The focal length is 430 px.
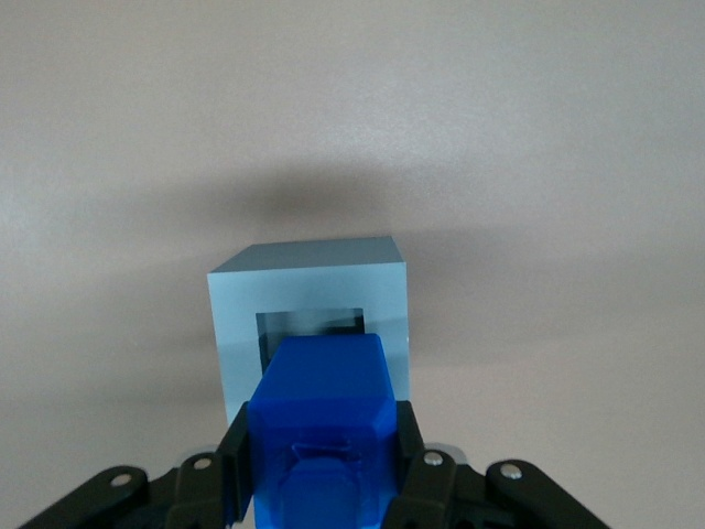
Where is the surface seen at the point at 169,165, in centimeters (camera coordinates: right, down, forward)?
(-11.6, -6.1, 26.0)

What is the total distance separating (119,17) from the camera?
0.797 ft

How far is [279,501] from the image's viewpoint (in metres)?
0.127

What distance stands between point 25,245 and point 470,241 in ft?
0.936

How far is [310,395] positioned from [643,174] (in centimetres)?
25.1

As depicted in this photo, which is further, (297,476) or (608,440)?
(608,440)

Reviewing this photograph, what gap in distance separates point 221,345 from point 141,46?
18.3cm

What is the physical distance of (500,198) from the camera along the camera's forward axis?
265mm

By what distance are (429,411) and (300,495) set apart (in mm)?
190

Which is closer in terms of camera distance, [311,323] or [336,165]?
[311,323]

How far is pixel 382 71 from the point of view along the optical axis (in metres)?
0.249

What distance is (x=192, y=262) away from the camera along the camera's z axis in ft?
0.894

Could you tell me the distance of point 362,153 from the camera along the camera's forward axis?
0.259 meters

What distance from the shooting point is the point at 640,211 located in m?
0.267

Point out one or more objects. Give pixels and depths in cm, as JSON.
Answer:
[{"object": "square socket", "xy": [312, 331], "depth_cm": 21.2}]

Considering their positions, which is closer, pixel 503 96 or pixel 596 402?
pixel 503 96

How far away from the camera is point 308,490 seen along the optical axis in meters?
0.120

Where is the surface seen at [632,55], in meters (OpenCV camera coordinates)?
(0.163, -0.124, 0.248)
